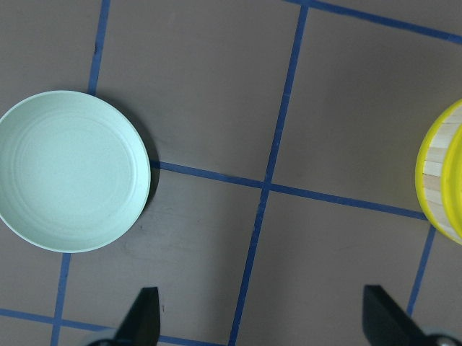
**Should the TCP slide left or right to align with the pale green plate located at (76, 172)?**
Left.

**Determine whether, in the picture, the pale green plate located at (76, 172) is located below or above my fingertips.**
Above.

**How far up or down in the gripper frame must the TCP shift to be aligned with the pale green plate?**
Up 31 mm.

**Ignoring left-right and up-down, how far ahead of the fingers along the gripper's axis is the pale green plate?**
275 mm.

